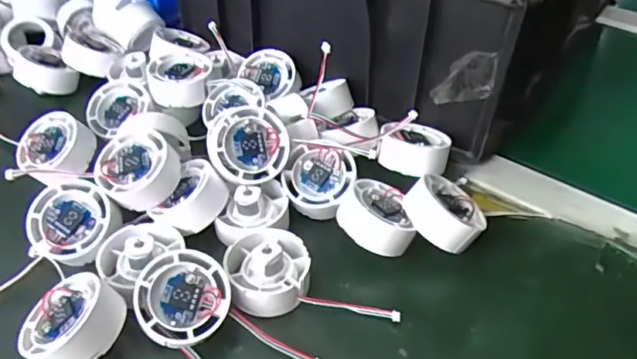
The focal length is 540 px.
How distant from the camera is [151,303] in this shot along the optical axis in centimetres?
31.5

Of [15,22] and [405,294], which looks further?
[15,22]

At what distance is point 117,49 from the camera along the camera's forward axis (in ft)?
1.739

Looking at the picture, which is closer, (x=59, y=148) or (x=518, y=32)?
(x=518, y=32)

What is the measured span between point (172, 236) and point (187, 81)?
13.9 cm

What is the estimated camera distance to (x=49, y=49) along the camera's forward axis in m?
0.511

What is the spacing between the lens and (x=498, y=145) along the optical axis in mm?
450

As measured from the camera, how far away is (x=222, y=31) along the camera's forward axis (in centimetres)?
51.2

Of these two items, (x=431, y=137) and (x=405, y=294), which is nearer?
(x=405, y=294)

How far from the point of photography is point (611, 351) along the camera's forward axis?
318 mm

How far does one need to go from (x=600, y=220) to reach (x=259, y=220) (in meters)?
0.250

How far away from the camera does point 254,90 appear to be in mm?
449

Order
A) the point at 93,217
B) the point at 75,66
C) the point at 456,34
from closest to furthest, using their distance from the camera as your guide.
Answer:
the point at 93,217 → the point at 456,34 → the point at 75,66

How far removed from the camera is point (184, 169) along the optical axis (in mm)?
393

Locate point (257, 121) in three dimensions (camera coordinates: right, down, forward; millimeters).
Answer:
(-44, -41, 385)

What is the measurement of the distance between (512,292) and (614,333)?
0.202 feet

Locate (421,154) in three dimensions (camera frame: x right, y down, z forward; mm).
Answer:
(76, -18, 399)

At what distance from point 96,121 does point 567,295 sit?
14.82 inches

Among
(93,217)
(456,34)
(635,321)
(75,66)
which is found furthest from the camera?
(75,66)

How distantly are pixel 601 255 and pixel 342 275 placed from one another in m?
0.176

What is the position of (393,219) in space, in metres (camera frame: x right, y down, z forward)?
(0.051, 0.027, 0.366)

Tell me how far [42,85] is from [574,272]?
464 mm

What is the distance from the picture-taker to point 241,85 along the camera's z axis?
1.480 ft
